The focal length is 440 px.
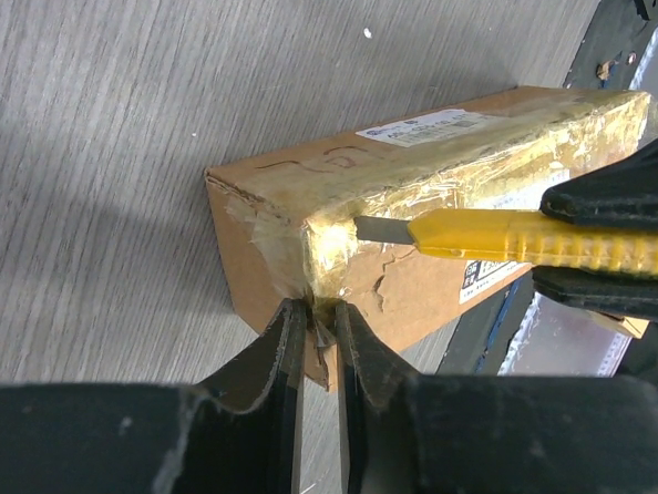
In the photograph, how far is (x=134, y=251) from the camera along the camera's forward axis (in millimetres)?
167

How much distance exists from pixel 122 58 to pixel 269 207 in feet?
0.236

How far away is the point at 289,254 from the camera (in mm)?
133

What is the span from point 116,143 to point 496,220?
0.418 feet

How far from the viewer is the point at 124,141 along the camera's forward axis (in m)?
0.153

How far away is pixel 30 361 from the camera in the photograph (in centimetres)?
15.6

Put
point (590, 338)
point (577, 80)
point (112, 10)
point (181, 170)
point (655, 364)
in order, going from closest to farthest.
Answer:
point (112, 10), point (181, 170), point (577, 80), point (590, 338), point (655, 364)

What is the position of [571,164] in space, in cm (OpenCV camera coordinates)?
(11.2, -3.8, 20.0)

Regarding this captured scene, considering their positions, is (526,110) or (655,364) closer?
(526,110)

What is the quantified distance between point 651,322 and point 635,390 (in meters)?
0.983

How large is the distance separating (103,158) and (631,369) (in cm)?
96.5

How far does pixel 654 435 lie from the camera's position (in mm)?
31

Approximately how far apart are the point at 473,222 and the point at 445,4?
0.556 feet

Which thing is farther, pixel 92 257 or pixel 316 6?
pixel 316 6

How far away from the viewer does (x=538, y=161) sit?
0.600 feet

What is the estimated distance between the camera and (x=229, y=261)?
18.4 cm

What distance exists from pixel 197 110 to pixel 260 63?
3.3 cm

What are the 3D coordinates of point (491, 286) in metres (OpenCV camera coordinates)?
(0.075, 0.018, 0.200)

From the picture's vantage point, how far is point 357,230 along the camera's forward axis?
0.134 m

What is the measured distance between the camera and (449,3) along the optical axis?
0.229m

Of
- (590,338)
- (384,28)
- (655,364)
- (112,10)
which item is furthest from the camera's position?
(655,364)

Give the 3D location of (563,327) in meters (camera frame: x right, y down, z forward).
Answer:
(0.267, 0.091, 0.490)

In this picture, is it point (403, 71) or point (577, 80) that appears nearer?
point (403, 71)
